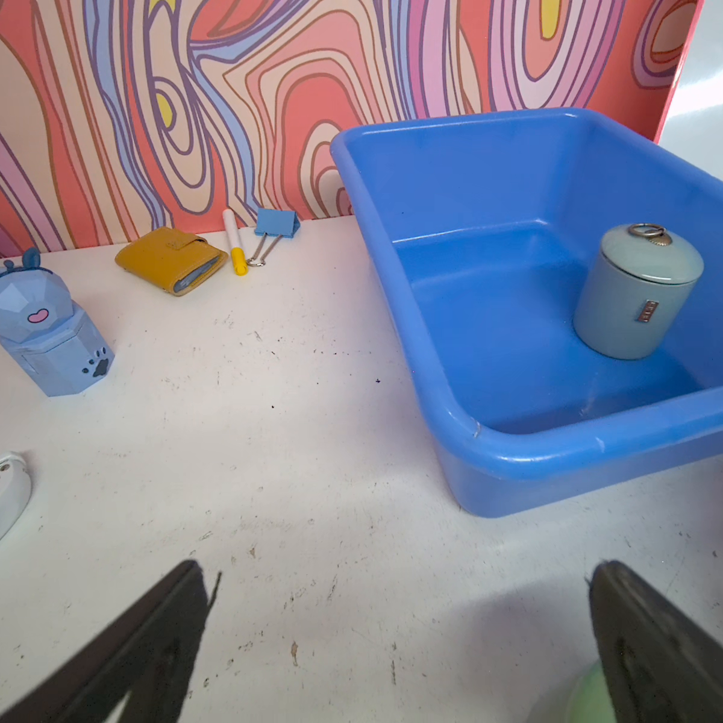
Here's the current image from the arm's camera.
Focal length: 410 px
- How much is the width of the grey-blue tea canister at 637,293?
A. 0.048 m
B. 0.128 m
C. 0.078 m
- C
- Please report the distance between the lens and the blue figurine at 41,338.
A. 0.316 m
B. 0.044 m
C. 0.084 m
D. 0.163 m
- A
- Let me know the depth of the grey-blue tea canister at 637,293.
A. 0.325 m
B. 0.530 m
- A
